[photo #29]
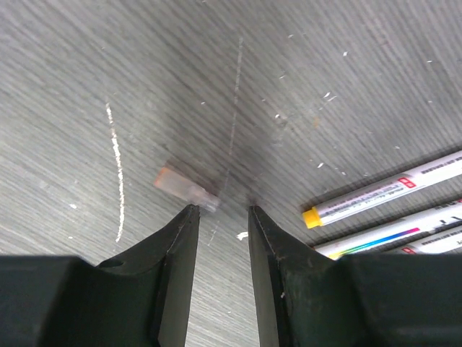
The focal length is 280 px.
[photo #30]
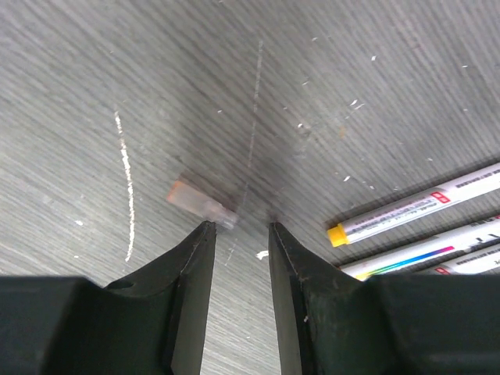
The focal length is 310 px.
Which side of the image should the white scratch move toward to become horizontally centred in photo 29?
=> right
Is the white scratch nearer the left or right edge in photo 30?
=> left
